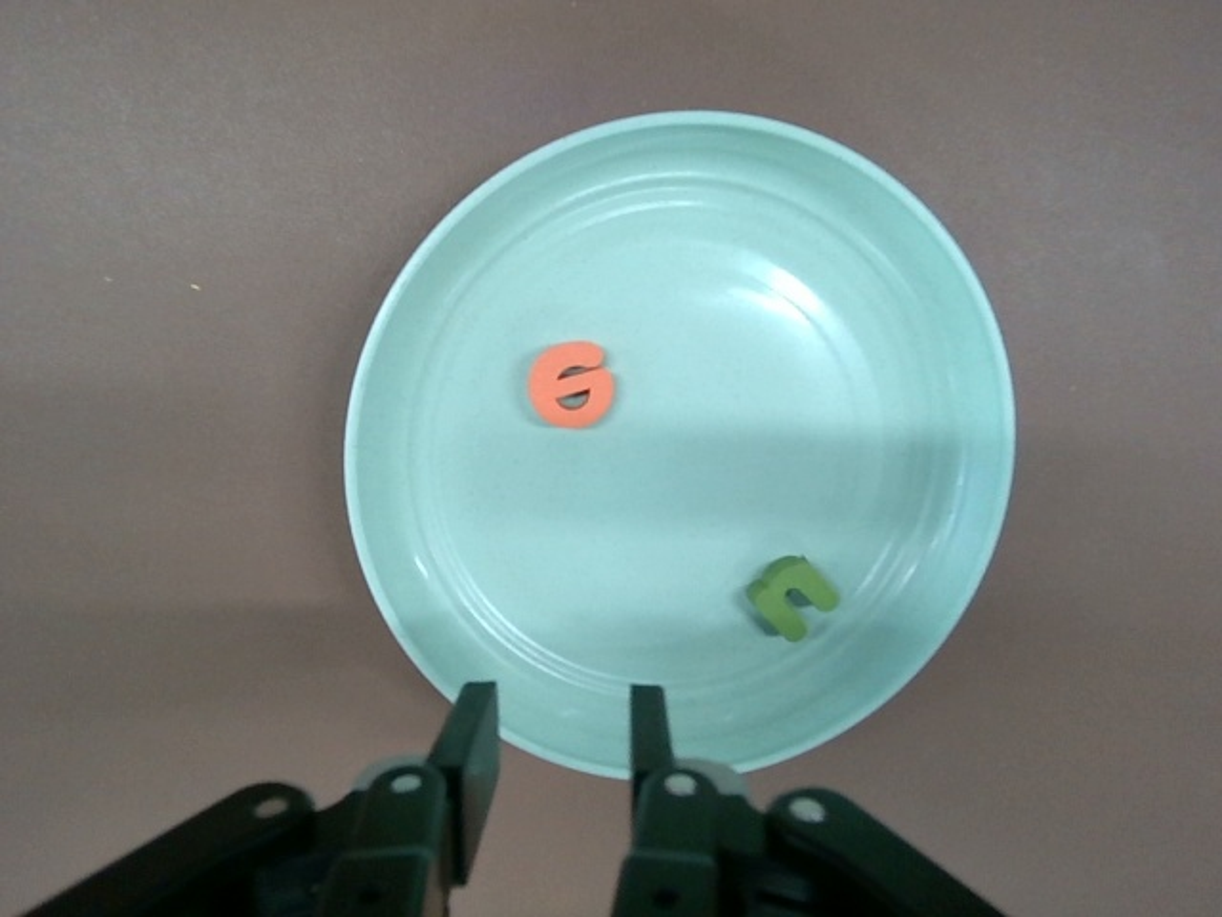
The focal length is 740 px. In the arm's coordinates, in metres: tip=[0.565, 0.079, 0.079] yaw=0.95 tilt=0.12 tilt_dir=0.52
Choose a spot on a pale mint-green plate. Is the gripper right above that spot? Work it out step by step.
Pale mint-green plate: pixel (795, 329)
Where the gripper would land: (554, 609)
Gap right in the picture: about 0.077 m
Gap up in the picture: about 0.088 m
Picture right, in the arm's axes = (cos(yaw), sin(yaw)) = (cos(0.95), sin(0.95)) = (0.582, 0.813)
Picture up, in the arm's axes = (-sin(yaw), cos(yaw)) = (-0.813, 0.582)
Move = gap right * picture right + gap up * picture up = 0.077 * (0.582, 0.813) + 0.088 * (-0.813, 0.582) = (-0.027, 0.114) m
Target = tip + move = (0.565, 0.079) + (-0.027, 0.114) = (0.538, 0.193) m
Distance to move = sqrt((-0.027)^2 + 0.114^2) = 0.117 m
Lined up (within 0.02 m)? 0.117 >= 0.02, so no
